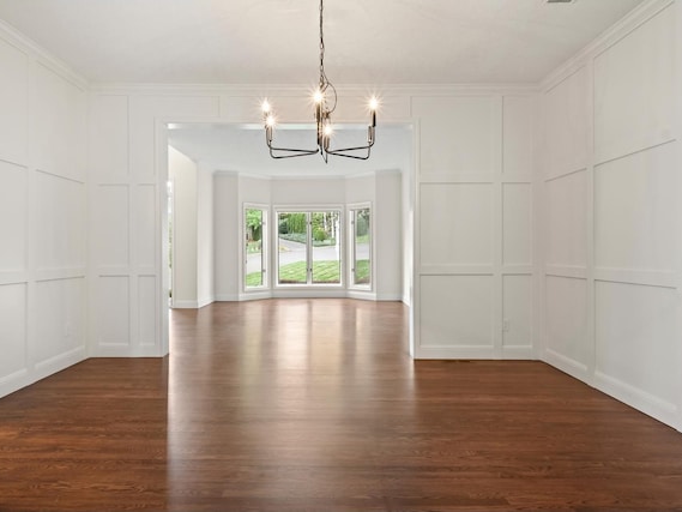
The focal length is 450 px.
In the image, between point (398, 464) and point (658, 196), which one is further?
point (658, 196)

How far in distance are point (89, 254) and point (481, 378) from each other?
4161 mm

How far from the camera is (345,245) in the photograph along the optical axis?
36.2ft

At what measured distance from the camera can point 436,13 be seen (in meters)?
3.42

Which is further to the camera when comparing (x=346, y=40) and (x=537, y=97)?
(x=537, y=97)

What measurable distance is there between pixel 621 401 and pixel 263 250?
8.48m

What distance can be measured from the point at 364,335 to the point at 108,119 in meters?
4.03

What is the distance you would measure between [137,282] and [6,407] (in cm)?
176

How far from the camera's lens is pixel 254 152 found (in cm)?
811

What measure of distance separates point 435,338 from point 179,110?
370cm

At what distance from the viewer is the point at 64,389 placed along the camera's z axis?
373 centimetres

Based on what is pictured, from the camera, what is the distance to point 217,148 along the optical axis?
7718mm

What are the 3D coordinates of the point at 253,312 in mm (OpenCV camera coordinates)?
(-1628, 1045, 8388)

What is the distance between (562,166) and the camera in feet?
14.5

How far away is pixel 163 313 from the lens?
16.1 ft

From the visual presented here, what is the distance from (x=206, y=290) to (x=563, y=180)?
289 inches

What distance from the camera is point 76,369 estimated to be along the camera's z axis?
4.33 metres

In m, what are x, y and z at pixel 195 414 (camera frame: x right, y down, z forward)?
(-1.02, 1.12, 3.18)

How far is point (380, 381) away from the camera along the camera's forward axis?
4.01m

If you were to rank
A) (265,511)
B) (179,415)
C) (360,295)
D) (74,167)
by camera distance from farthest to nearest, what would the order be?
(360,295), (74,167), (179,415), (265,511)

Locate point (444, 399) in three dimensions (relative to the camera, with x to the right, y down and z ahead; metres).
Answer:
(0.80, 1.11, 3.55)

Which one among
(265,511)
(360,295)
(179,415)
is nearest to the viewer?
(265,511)

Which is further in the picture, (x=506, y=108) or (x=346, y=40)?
(x=506, y=108)
